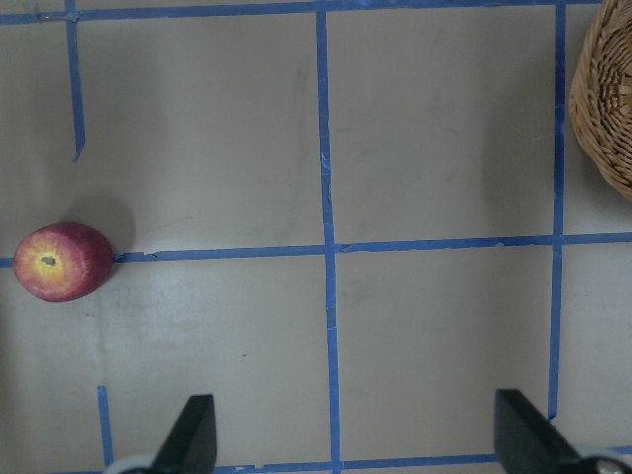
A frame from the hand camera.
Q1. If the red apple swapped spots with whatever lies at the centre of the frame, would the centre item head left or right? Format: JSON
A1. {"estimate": "left"}

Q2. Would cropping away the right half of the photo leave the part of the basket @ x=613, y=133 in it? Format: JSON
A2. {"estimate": "no"}

